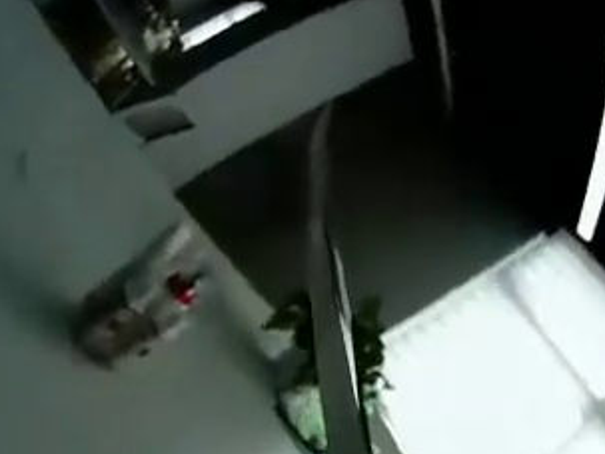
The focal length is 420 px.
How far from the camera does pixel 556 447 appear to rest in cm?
189.5

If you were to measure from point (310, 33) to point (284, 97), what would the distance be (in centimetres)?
52.4

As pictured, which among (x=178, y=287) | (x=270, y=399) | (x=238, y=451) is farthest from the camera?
(x=270, y=399)

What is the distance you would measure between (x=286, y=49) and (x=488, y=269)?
2.092m

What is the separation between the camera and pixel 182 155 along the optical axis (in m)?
3.050

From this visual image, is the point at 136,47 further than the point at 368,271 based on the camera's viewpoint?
No

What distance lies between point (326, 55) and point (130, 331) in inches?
114.83

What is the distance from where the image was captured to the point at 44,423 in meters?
0.287

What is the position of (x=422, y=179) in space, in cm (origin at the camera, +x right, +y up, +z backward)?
(96.4, 40.5, -335.4)

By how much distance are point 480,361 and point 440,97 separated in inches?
89.14

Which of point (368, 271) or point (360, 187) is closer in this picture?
point (368, 271)

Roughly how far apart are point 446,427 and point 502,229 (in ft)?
4.899

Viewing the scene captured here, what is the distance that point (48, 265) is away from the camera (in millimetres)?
439

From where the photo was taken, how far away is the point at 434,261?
287.9cm

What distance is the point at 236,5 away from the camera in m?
5.591

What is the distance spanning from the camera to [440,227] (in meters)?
3.031

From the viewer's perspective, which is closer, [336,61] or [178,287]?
[178,287]

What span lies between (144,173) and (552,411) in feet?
8.081

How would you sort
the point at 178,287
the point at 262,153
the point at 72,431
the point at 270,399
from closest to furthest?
the point at 72,431, the point at 178,287, the point at 270,399, the point at 262,153

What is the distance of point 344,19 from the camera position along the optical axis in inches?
111.39

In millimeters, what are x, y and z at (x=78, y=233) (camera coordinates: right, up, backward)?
(-330, 1, -562)

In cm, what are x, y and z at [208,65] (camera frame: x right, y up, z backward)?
(-67.2, 112.5, -275.1)

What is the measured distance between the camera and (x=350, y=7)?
2779mm
